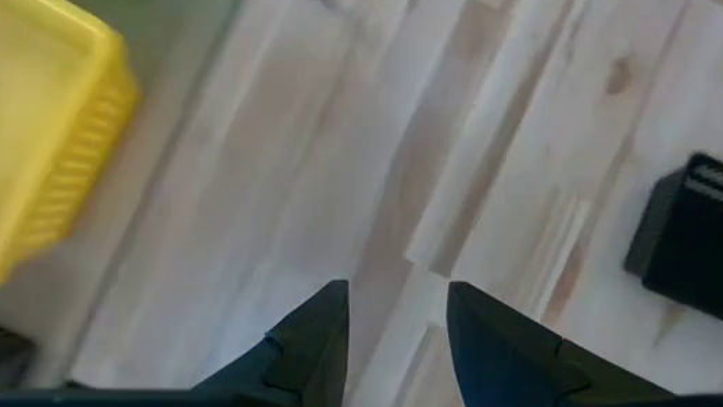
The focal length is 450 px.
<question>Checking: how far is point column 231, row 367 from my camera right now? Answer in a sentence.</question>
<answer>The depth is 6.4 centimeters.</answer>
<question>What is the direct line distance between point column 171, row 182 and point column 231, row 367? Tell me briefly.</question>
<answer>About 34.5 centimeters, straight-line.</answer>
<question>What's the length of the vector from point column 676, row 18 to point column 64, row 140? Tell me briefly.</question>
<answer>Looks like 48.0 centimeters.</answer>
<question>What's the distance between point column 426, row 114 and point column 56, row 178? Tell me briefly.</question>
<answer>~28.3 centimeters</answer>
